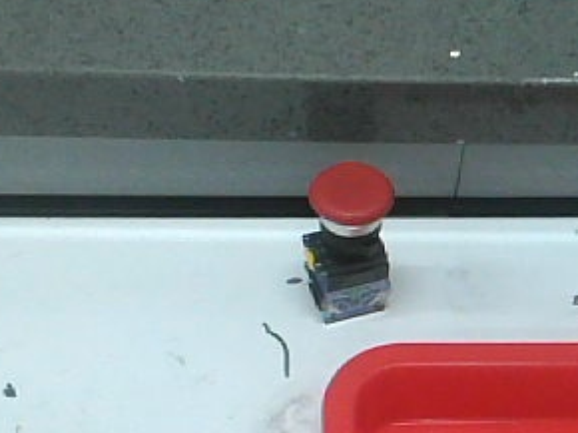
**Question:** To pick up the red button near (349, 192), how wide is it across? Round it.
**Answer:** 4 centimetres

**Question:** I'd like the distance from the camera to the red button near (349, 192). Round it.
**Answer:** Close to 44 centimetres.

